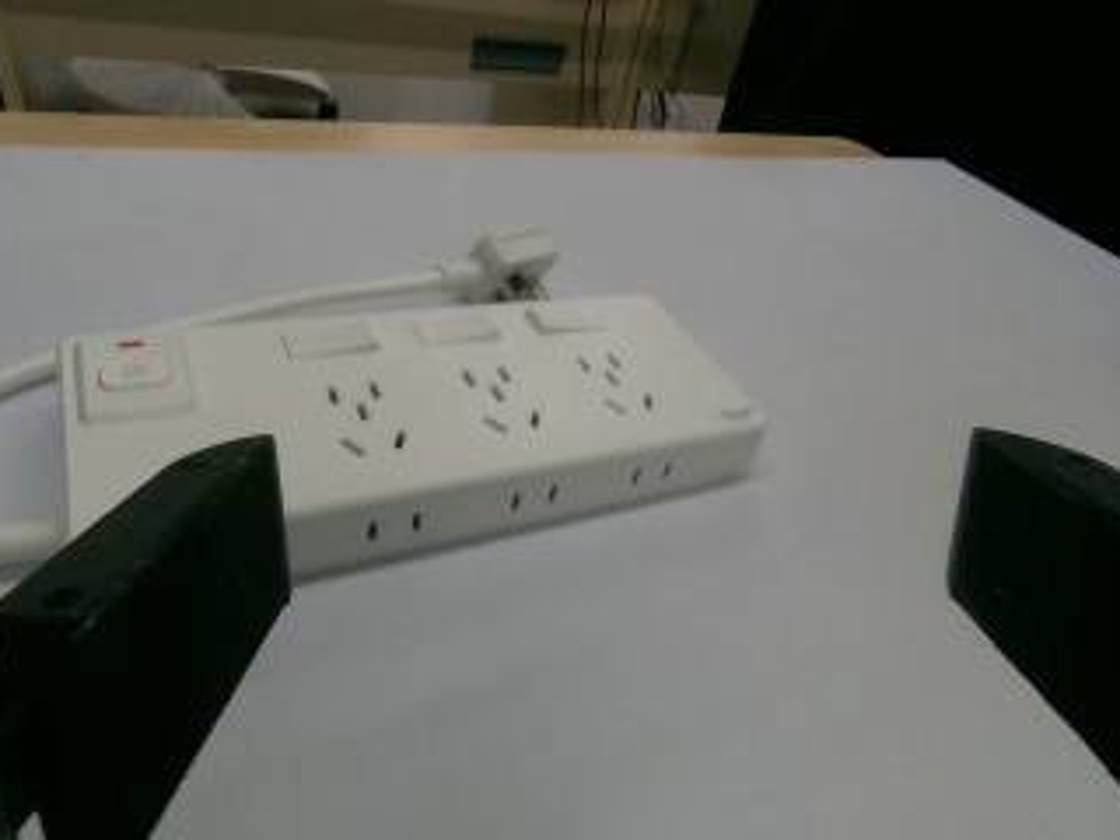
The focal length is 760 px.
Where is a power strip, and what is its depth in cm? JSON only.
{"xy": [474, 421], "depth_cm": 23.3}
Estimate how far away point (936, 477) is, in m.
0.305
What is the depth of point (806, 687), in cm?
21.3
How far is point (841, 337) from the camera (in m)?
0.381
